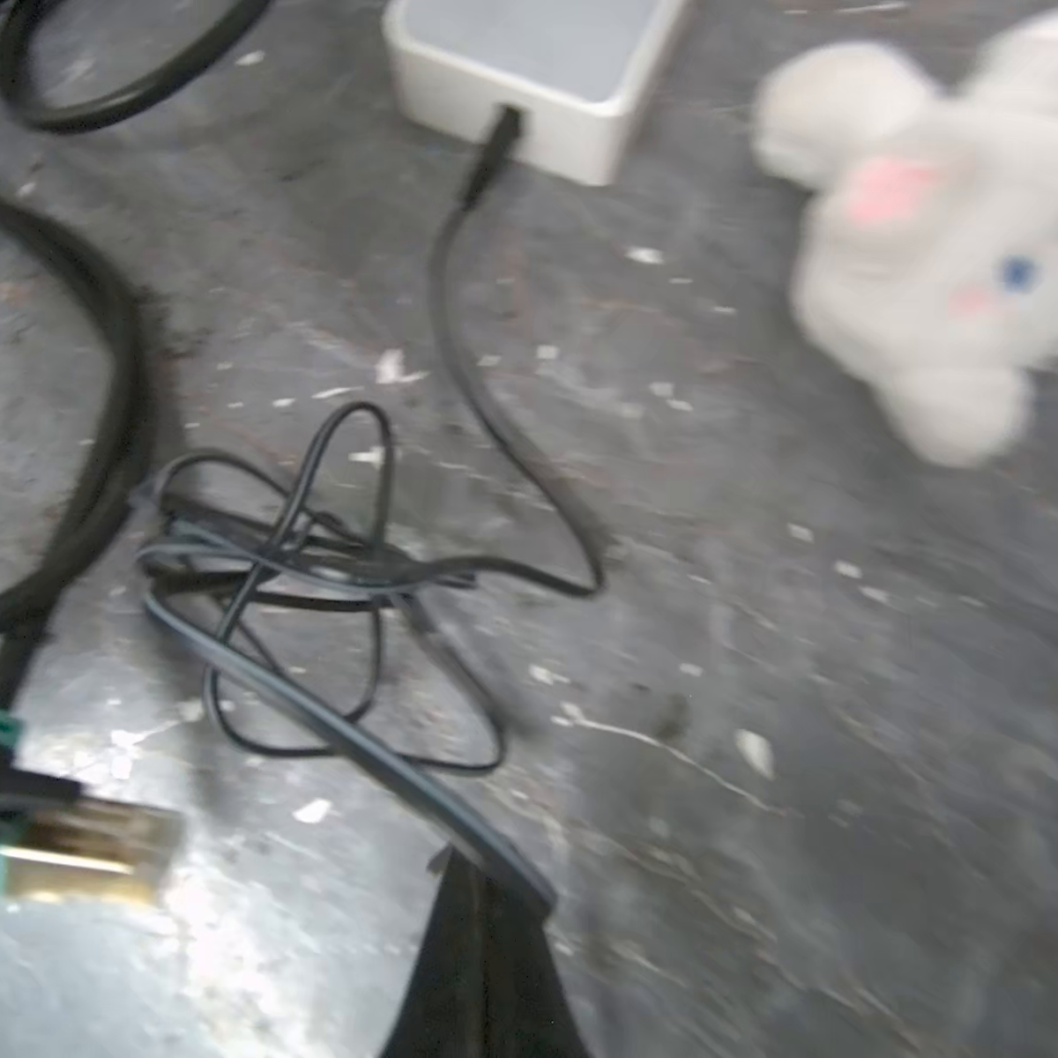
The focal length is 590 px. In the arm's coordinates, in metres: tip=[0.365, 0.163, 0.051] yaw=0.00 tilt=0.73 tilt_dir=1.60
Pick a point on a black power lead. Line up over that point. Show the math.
Black power lead: at (163, 78)
Spot straight below the gripper: (490, 819)
Gap right in the picture ≈ -0.086 m
Gap up in the picture ≈ 0.175 m
Picture right, in the arm's axes = (cos(yaw), sin(yaw)) = (cos(0.00), sin(0.00)) = (1.000, 0.000)
Picture up, in the arm's axes = (-sin(yaw), cos(yaw)) = (0.000, 1.000)
Move = gap right · picture right + gap up · picture up = -0.086 · (1.000, 0.000) + 0.175 · (0.000, 1.000) = (-0.086, 0.175) m
Target = tip + move = (0.365, 0.163) + (-0.086, 0.175) = (0.279, 0.338) m
Distance to move = √((-0.086)² + 0.175²) = 0.195 m
Lined up already (within 0.02 m)? 0.195 ≥ 0.02, so no
